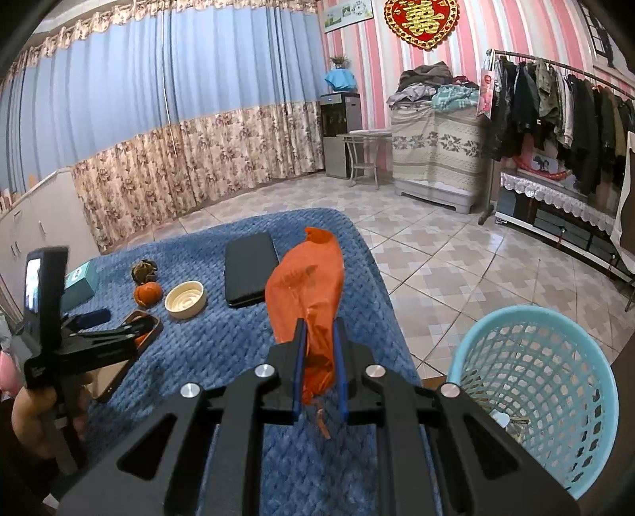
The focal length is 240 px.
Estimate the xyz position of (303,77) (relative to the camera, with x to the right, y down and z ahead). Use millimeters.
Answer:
(-186, -2164, 2318)

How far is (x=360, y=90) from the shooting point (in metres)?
2.293

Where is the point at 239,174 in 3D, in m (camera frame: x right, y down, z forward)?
(-0.871, -0.933, 2.457)

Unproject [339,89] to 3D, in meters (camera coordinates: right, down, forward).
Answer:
(0.227, -1.920, 2.273)

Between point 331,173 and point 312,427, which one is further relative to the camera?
point 331,173

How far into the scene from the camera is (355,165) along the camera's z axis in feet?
8.256

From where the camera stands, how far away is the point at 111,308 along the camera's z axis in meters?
0.296

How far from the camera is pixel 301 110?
8.192ft

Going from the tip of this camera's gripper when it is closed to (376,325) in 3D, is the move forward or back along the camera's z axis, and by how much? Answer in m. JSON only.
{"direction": "forward", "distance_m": 0.114}

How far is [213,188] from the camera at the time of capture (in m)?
2.342

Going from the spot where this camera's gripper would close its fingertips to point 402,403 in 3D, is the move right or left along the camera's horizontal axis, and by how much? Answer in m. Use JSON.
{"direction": "right", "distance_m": 0.022}

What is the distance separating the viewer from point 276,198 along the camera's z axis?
231.8 centimetres

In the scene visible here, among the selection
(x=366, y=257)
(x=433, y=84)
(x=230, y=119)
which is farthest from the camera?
(x=230, y=119)

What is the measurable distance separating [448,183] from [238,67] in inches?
91.78

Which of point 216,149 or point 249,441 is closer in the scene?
point 249,441

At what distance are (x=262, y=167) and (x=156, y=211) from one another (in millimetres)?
1271

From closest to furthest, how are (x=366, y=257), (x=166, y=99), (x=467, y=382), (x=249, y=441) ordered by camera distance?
(x=249, y=441) < (x=467, y=382) < (x=366, y=257) < (x=166, y=99)

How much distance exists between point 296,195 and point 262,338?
220.1 cm

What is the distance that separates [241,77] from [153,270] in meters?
2.558

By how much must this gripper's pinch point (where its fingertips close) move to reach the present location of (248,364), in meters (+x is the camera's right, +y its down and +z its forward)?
(-0.069, 0.065, 0.085)

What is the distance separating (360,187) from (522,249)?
5.338 feet

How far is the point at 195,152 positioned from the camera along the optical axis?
2046 millimetres

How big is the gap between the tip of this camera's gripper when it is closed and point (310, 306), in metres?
0.016

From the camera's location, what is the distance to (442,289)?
985 millimetres

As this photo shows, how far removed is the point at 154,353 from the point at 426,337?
0.824 m

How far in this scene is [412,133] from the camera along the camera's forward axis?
167.2cm
